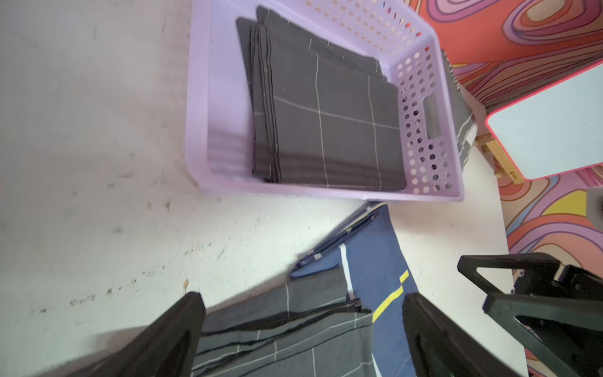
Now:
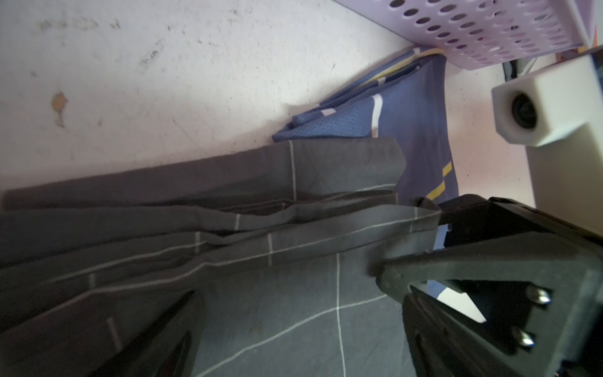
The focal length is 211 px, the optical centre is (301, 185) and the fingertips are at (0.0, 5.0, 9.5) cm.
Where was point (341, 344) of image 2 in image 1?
out of view
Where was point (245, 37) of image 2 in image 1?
[262, 230]
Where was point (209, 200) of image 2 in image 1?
[243, 322]
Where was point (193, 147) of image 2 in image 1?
[236, 292]
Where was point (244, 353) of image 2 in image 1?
out of view
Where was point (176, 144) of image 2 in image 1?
[228, 292]
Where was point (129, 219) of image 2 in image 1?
[209, 339]
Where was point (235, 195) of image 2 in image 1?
[256, 317]
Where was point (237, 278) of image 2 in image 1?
[257, 372]
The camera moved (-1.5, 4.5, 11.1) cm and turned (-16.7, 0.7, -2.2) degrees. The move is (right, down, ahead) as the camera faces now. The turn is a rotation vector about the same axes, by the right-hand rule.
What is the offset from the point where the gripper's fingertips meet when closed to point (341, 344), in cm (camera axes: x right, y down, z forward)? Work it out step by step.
In image 1: out of view, so can't triangulate
Depth ≈ 13.3 cm
Right of the camera ≈ 2.5 cm
Down from the camera ≈ 9.4 cm
Offset = (right, down, depth) - fingertips = (2.5, 9.4, 13.3) - (0.0, 5.0, 9.5) = (2.5, 4.4, 3.8) cm
Would the fingertips close on that exact spot? no
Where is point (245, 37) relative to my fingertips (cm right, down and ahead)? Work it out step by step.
In image 1: (262, 230)
Lens distortion: small, but non-square pixels can throw off triangulation
Depth ≈ 10.2 cm
Right of the camera ≈ -2.7 cm
Down from the camera ≈ -6.7 cm
Offset = (right, down, depth) - fingertips = (-2.7, -6.7, 10.2) - (0.0, 5.0, 9.5) = (-2.7, -11.7, 0.7) cm
Would the fingertips close on that exact spot? no
